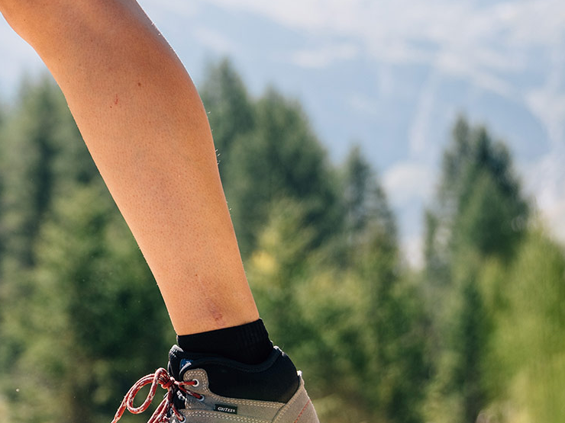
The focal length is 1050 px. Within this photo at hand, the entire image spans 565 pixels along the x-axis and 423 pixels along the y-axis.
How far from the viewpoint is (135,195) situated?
4.50 feet

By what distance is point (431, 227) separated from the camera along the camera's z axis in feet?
167

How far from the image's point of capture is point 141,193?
53.8 inches

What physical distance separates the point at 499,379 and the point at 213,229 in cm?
3354

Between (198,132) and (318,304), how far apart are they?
27219mm

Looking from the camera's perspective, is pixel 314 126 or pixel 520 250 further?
pixel 314 126

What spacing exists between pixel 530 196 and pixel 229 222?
46.1 meters

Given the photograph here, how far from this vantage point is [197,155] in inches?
54.2

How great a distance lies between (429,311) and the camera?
44.7 m

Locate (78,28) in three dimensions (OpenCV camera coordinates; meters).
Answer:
(-0.27, -0.25, 1.39)

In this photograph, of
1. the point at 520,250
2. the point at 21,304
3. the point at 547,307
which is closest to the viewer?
the point at 547,307

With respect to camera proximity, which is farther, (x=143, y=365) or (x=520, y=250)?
(x=520, y=250)

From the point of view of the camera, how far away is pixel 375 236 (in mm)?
33673

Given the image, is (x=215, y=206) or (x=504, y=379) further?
(x=504, y=379)

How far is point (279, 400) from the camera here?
4.71 feet

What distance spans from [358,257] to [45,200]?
12.4 metres

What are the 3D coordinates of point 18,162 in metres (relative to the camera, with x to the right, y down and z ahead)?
(-10.51, -2.00, 41.28)

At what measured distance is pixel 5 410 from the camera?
106 feet

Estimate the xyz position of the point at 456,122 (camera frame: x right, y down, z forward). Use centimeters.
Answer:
(764, -407, 5107)

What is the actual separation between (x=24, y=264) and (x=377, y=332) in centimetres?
1585

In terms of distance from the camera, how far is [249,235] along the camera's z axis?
39.0 metres

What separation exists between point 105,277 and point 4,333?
726 centimetres

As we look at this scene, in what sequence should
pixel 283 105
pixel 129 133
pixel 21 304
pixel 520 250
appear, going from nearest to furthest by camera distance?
pixel 129 133
pixel 21 304
pixel 520 250
pixel 283 105
